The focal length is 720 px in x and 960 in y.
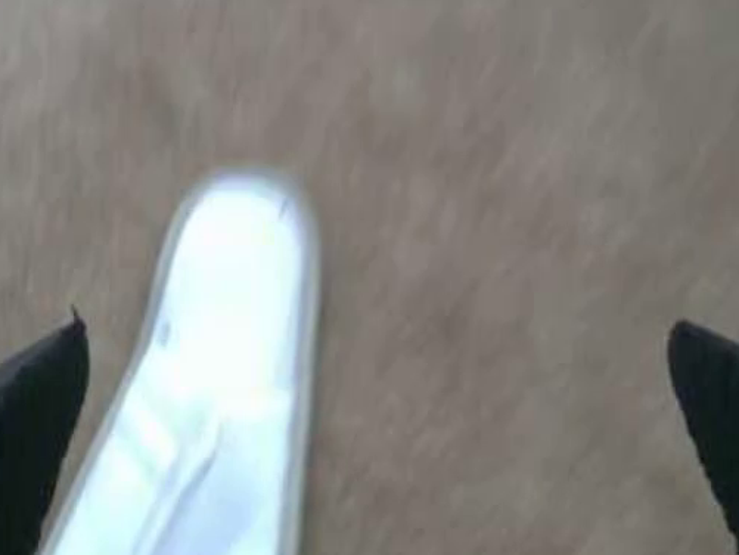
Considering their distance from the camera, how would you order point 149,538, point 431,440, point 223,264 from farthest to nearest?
1. point 223,264
2. point 431,440
3. point 149,538

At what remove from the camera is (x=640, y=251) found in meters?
0.42

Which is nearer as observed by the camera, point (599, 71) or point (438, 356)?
point (438, 356)

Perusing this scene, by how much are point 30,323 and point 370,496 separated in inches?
8.74

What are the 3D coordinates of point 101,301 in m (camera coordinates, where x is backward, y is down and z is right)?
(-0.420, 0.011, -0.163)

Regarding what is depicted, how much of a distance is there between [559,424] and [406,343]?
88mm

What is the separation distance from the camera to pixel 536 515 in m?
0.34

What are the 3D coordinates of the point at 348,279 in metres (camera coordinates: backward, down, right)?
(-0.421, 0.002, -0.013)

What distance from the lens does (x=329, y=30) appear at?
0.55m

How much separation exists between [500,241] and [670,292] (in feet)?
0.32

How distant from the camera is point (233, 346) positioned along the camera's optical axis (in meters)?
0.38

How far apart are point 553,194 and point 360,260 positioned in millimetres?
125

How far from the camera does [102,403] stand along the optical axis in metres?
0.38

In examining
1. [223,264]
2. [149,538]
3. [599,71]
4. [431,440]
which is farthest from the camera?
[599,71]

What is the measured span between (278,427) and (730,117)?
1.090 feet

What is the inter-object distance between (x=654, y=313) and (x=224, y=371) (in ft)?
0.78

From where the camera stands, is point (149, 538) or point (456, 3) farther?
point (456, 3)

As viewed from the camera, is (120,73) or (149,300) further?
(120,73)

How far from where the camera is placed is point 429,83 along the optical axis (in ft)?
1.67

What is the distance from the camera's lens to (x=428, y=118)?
1.605 feet

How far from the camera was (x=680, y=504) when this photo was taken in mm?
343

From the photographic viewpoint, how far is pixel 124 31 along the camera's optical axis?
554 millimetres

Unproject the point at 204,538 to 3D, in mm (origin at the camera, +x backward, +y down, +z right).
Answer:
(-323, 92, -78)
